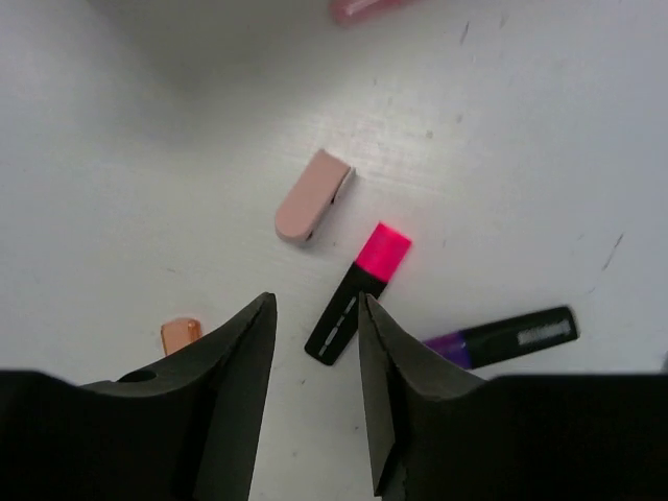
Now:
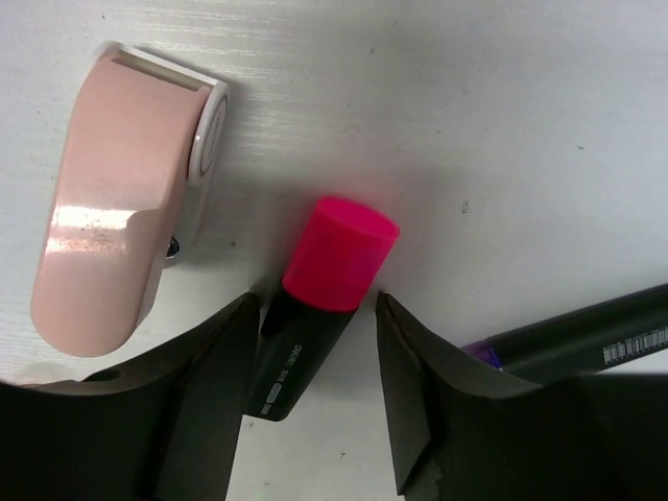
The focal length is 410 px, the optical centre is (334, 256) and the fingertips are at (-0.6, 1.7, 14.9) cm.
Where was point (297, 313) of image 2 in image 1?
[358, 275]
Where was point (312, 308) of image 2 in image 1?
[367, 273]
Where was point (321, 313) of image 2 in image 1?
[370, 277]
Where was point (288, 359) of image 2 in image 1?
[346, 308]
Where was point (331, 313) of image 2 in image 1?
[375, 278]
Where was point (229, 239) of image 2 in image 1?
[333, 241]
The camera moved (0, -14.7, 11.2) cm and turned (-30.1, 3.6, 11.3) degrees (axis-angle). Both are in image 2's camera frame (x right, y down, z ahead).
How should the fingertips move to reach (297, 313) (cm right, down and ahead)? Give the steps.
Same point in image 1: (358, 275)
Lens distortion: small
Without the rotation = (358, 275) rotated by (30.1, -3.6, -11.3) degrees = (313, 41)
Shift in y = 41 - 313 = -272 px
Pixels from centre = 41 - 256 = -215 px
Depth = (focal length * move down - pixels from centre * move ahead) / shift = (410 * (-14.7) - (-215) * 11.2) / (-272) = (-6027 - (-2408)) / (-272) = -3619 / (-272) = 13.3 cm
Right of the camera = (x - centre x) * depth / focal length = (297 - 334) * 13.3 / 410 = -1.2 cm
Down from the camera = (y - centre y) * depth / focal length = (313 - 256) * 13.3 / 410 = 1.8 cm
Offset = (right, down, depth) - fingertips = (-1.2, 1.8, 13.3) - (-0.6, 1.7, 14.9) = (-0.6, 0.1, -1.6) cm
Between the fingers? maybe
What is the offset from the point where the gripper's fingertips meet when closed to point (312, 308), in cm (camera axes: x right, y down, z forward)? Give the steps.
Same point in image 1: (367, 273)
Lens distortion: small
Without the rotation = (367, 273) rotated by (30.1, -3.6, -11.3) degrees = (323, 37)
Shift in y = 37 - 308 = -271 px
Pixels from centre = 37 - 256 = -219 px
Depth = (focal length * move down - pixels from centre * move ahead) / shift = (410 * (-14.7) - (-219) * 11.2) / (-271) = (-6027 - (-2452.8)) / (-271) = -3574.2 / (-271) = 13.2 cm
Right of the camera = (x - centre x) * depth / focal length = (312 - 334) * 13.2 / 410 = -0.7 cm
Down from the camera = (y - centre y) * depth / focal length = (308 - 256) * 13.2 / 410 = 1.7 cm
Offset = (right, down, depth) - fingertips = (-0.7, 1.7, 13.2) - (-0.6, 1.7, 14.9) = (-0.1, 0.0, -1.7) cm
Between the fingers? maybe
